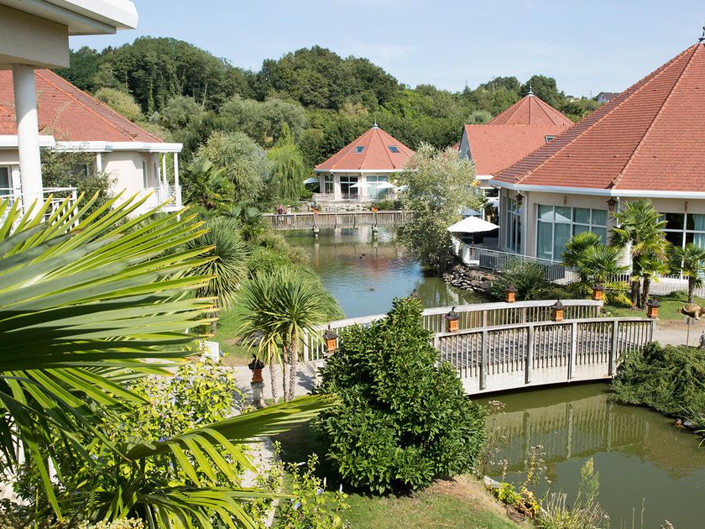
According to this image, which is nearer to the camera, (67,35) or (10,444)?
(10,444)

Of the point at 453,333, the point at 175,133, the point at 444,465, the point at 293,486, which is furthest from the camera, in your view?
the point at 175,133

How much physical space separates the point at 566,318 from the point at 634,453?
462 cm

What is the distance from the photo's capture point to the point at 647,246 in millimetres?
17897

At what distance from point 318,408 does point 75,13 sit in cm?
438

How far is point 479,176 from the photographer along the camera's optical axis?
133 ft

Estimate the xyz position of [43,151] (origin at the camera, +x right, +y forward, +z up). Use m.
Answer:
(-7.82, 18.21, 2.86)

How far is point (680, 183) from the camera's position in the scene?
20.6 meters

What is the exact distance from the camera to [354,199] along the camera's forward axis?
162 feet

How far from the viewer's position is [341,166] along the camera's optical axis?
51.2 metres

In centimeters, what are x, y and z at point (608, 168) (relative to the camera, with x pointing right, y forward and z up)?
(830, 2226, 311)

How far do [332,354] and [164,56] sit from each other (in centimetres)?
7723

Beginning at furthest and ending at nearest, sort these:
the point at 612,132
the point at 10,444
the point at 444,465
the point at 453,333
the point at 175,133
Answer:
the point at 175,133 > the point at 612,132 > the point at 453,333 > the point at 444,465 > the point at 10,444

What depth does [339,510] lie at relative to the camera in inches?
291

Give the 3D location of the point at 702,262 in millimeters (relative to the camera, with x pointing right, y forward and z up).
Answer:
(9806, 19141, 60)

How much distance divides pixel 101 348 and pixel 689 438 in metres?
12.3

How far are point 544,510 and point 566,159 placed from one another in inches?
681

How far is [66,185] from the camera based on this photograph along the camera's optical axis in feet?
62.1

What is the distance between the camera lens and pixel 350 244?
36311mm

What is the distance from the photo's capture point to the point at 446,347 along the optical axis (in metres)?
13.5

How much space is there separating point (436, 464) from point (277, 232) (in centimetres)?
2572

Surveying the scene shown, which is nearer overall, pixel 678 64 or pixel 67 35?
pixel 67 35

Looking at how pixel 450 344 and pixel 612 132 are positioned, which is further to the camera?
pixel 612 132
